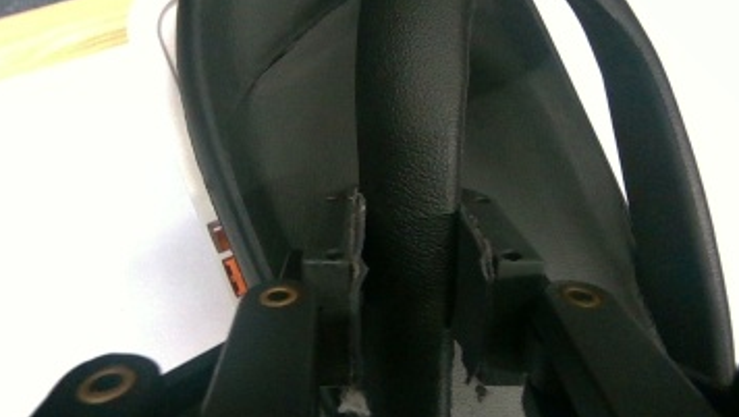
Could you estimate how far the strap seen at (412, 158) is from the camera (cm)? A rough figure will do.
10 cm.
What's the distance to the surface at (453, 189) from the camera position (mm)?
97 mm.
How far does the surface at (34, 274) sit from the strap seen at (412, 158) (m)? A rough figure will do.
0.30 m.
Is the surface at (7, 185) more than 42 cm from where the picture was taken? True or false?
False.
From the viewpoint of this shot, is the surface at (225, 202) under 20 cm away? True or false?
True.
